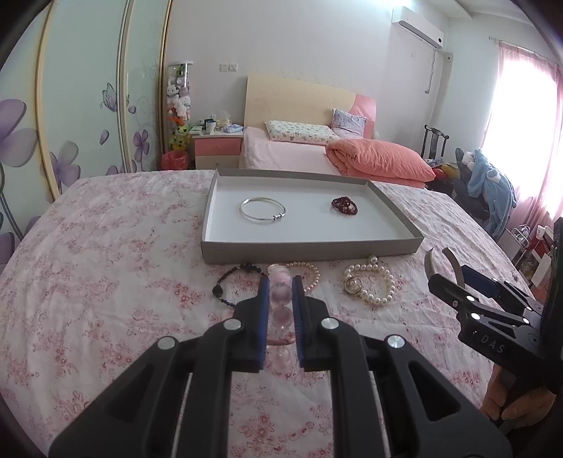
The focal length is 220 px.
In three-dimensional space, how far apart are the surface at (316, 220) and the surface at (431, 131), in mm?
2757 mm
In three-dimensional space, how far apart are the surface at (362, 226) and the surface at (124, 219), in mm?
401 mm
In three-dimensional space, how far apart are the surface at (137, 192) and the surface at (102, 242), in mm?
148 mm
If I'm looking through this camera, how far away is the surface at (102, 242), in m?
0.238 m
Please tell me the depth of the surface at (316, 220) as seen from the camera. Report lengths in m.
0.346 m
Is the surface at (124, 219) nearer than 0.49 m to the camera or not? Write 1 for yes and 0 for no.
1
